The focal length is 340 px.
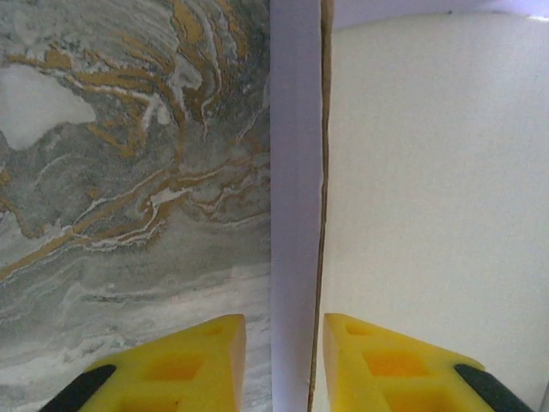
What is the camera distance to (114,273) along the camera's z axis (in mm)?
98

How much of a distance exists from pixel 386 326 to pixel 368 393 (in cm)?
7.9

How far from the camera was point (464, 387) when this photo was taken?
56 mm

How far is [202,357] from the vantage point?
68mm

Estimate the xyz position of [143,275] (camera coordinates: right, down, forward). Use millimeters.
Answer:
(-40, 20, 100)

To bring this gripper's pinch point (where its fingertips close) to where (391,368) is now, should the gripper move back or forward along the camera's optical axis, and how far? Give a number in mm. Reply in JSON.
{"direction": "back", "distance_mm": 23}

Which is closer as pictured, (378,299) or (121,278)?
(121,278)

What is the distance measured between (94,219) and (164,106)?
36 millimetres

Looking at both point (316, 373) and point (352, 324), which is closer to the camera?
point (352, 324)

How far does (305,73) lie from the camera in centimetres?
9.2

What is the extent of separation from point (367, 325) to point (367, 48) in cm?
7.4

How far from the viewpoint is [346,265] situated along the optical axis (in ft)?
0.376

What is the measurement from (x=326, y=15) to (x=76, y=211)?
0.278ft

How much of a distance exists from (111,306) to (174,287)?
19 mm

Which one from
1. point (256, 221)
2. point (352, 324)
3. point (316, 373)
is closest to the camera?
point (352, 324)

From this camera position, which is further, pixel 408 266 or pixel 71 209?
pixel 408 266

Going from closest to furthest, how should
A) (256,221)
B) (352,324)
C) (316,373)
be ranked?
(352,324) → (256,221) → (316,373)

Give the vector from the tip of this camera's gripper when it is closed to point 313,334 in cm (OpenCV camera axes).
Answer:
(1.1, 0.9, 2.4)

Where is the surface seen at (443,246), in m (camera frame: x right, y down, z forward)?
(0.060, 0.015, 0.122)

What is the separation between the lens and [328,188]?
0.340 feet

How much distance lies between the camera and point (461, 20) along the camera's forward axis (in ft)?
0.320

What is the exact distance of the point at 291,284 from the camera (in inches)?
4.38

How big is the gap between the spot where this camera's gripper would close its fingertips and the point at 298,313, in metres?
0.022

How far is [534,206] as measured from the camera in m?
0.126

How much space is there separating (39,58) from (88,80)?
1.1cm

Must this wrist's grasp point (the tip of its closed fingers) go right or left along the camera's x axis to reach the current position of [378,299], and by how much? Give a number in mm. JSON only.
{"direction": "right", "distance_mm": 35}

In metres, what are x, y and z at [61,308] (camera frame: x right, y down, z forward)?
(-0.063, 0.030, 0.097)
